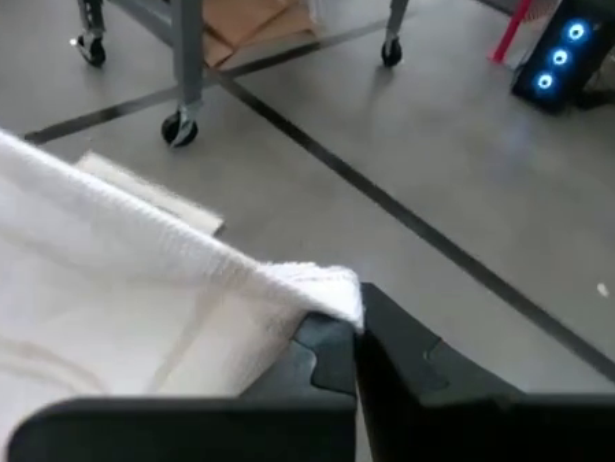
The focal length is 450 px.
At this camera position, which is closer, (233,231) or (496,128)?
(233,231)

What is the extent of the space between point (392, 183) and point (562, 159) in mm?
869

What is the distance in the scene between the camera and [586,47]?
1.943 meters

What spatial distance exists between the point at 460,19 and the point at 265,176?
6.473 feet

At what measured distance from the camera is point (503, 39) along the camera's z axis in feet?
8.004

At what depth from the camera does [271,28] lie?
1437 mm

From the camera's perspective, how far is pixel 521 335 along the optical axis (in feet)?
4.176

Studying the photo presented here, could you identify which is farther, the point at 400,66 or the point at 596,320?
the point at 400,66

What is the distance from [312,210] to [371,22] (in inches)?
60.31

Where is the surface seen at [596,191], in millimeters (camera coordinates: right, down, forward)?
(1192, -164, 1817)

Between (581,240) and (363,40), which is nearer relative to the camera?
(581,240)

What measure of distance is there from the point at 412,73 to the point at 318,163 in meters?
0.918

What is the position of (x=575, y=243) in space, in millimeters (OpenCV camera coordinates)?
(963, 44, 1583)

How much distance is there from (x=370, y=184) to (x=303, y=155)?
10.50 inches

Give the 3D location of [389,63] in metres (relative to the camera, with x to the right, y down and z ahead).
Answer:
(0.403, -0.819, 2.177)

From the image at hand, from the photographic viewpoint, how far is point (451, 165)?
69.30 inches

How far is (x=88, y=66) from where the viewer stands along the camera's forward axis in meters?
1.772

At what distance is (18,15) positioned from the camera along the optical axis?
194.7cm

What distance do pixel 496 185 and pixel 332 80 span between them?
0.857 metres

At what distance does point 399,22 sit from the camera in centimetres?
207.9

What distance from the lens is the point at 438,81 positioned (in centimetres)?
218.7
